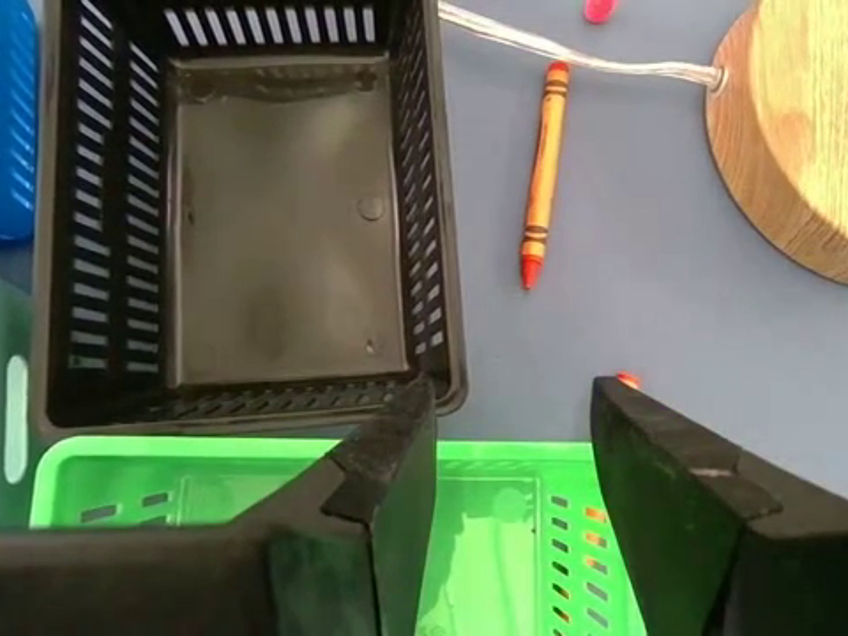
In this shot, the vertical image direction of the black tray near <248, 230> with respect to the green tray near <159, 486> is up.
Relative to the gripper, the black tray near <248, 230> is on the left.
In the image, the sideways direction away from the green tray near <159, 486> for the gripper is right.
